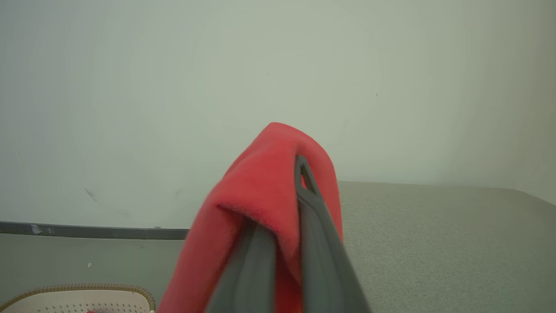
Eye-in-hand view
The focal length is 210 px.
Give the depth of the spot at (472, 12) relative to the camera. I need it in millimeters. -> about 535 mm
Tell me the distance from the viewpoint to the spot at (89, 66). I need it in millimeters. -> about 489 mm
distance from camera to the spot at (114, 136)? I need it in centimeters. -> about 56.5 cm
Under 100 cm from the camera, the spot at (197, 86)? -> yes
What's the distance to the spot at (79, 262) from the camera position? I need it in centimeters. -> about 59.5 cm
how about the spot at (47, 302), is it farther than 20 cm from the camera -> yes
